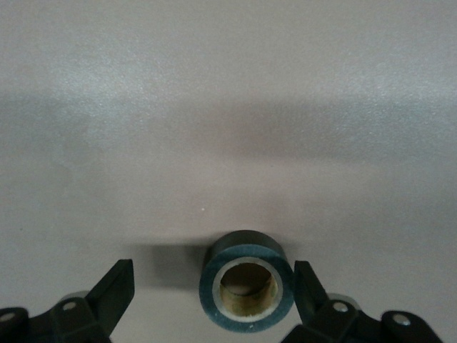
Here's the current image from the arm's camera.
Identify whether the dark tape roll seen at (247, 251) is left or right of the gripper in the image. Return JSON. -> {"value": "right"}
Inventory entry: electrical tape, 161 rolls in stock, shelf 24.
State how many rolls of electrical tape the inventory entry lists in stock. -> 161 rolls
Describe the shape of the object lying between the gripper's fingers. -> It is a short, thick ring with a round hole through the middle.
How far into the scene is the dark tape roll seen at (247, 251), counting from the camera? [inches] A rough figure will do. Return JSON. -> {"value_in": 6}
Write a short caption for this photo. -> Gripper reaching for a roll of tape
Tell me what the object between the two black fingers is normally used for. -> Sticking, sealing or wrapping things
